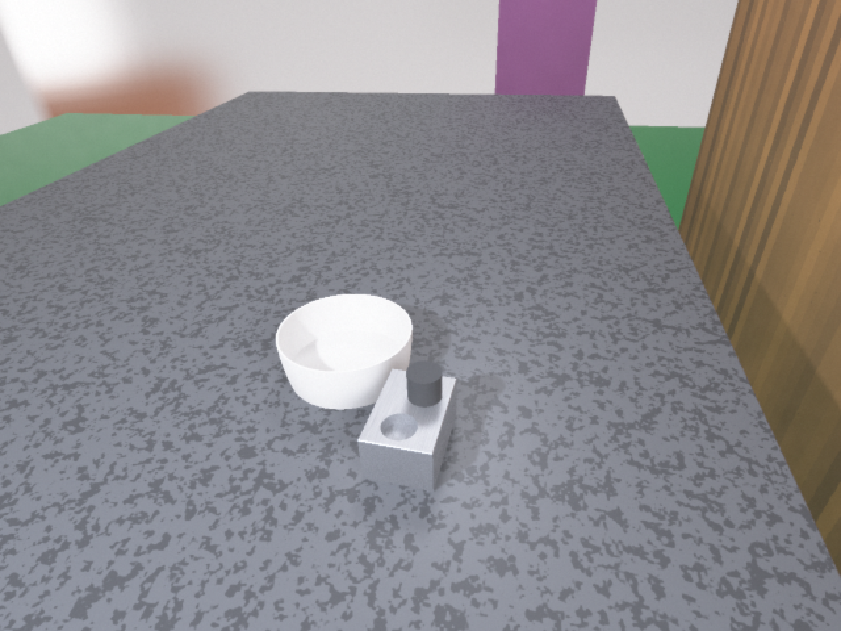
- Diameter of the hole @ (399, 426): 2.6cm
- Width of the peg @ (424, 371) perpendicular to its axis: 2.6cm
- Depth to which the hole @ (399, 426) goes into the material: 1.0cm
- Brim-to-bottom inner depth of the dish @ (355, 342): 3.8cm
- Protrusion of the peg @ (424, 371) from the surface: 2.2cm
